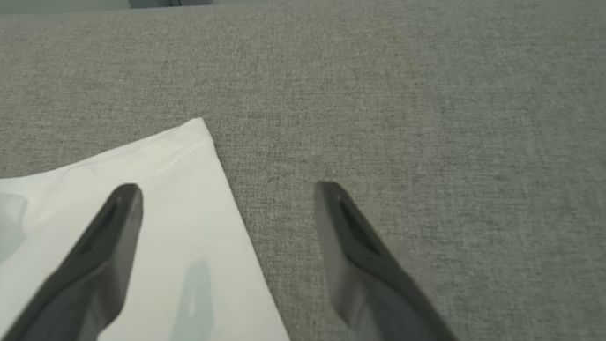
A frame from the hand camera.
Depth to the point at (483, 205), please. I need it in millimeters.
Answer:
~165 millimeters
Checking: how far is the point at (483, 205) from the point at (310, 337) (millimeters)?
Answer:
~76 millimeters
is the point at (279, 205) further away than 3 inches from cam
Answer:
yes
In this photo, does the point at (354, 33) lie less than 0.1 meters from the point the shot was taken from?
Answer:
no
